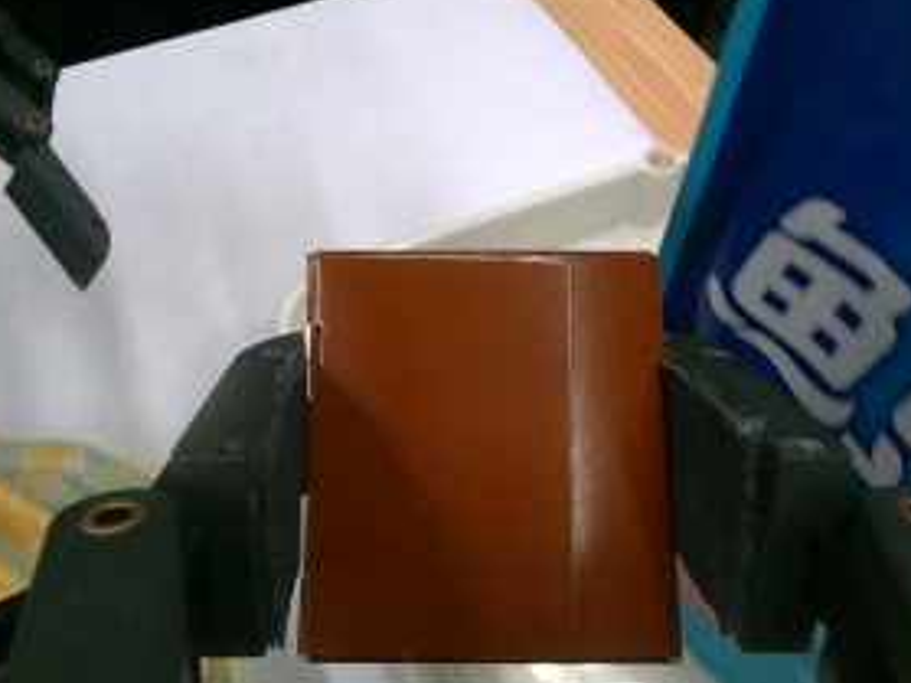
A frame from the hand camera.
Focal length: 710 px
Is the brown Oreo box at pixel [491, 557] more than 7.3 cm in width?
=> No.
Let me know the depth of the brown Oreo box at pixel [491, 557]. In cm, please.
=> Estimated at 9.1 cm.
